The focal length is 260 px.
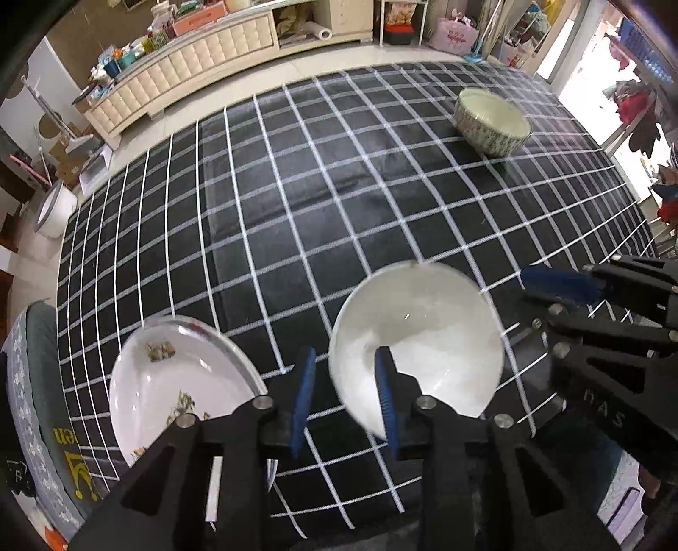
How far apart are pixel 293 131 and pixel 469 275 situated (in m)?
0.274

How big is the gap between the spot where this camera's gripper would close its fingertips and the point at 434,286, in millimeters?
66

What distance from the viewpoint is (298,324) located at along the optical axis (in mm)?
227

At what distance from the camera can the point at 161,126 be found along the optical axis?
37.35 inches

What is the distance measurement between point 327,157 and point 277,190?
0.071m

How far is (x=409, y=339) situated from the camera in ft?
0.523

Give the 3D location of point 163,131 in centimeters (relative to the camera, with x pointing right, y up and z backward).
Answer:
(-92.9, 79.4, -93.4)

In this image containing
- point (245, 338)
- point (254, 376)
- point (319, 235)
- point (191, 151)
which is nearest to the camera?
point (254, 376)

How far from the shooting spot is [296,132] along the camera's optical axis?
293 mm

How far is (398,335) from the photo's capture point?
0.160m

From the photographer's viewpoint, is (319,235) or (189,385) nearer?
(189,385)

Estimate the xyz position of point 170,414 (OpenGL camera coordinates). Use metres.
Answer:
(-0.161, -0.122, -0.182)

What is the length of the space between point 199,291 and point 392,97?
37.1 cm

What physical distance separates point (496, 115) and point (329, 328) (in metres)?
0.368

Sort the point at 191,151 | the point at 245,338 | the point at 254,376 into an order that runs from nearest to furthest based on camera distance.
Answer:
the point at 254,376
the point at 245,338
the point at 191,151

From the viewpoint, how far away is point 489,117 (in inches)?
10.73

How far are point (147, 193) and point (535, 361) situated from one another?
532 mm

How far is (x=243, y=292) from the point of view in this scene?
0.775ft

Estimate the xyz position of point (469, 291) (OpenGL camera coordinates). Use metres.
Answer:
(0.076, -0.005, -0.143)

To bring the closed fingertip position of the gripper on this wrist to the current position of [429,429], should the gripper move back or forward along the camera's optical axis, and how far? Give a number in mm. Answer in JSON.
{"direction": "back", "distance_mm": 70}

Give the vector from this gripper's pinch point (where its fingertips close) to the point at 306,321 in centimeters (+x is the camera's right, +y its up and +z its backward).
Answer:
(-3.2, 0.1, -9.7)

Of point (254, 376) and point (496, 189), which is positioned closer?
point (254, 376)

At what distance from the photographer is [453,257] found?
23.9 cm

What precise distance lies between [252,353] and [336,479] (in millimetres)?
140

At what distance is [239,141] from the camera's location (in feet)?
0.965

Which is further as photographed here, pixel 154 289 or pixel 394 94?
pixel 394 94

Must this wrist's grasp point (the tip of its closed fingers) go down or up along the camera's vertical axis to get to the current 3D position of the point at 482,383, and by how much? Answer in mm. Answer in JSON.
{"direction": "down", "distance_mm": 24}
